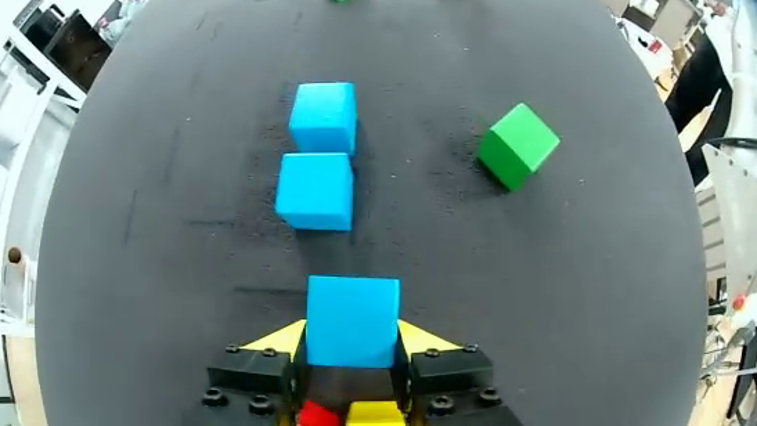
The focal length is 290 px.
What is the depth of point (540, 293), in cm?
12.8
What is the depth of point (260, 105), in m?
0.183
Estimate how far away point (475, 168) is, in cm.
15.3
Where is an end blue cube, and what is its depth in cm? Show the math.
Position in the image: (353, 311)
Opposite edges: (307, 320), (397, 324)
Size in pixels = √((397 - 307)² + (324 - 320)²) = 90 px
True size ≈ 2.9 cm
Depth = focal length × true size / size in pixels = 290 × 2.9 / 90 = 9.3 cm
